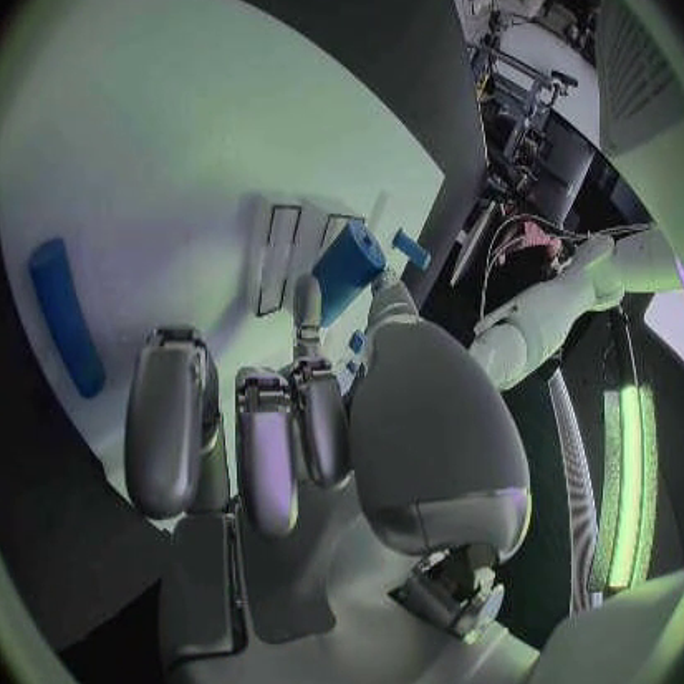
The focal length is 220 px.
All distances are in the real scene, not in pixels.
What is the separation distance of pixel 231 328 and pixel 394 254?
212mm

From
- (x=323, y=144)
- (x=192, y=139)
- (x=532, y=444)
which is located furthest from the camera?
(x=532, y=444)

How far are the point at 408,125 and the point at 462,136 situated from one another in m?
0.181

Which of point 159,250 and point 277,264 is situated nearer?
point 159,250

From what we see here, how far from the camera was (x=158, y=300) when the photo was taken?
8.2 cm

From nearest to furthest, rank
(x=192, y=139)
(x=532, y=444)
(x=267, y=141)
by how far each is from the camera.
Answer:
(x=192, y=139) → (x=267, y=141) → (x=532, y=444)

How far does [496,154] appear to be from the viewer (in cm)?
42.8

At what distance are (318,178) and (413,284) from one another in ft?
1.223

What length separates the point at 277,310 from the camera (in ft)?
0.456

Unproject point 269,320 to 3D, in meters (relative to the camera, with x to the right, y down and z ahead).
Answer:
(-0.052, -0.012, 0.155)

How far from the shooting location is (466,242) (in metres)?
1.441

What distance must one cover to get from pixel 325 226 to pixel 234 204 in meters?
0.054

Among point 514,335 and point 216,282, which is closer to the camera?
point 216,282

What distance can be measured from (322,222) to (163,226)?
83 millimetres

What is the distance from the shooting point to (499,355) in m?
0.300

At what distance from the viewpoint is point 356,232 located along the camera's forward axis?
12.7 cm

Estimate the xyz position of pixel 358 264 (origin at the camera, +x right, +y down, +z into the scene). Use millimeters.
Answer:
(10, -36, 126)

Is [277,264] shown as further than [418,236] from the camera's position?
No

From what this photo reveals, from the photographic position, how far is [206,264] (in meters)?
0.095

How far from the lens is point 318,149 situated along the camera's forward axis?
0.108 metres

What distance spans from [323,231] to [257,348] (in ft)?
0.276

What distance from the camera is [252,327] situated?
14.5 centimetres

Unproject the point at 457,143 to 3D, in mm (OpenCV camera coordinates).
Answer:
(165, -230, 246)
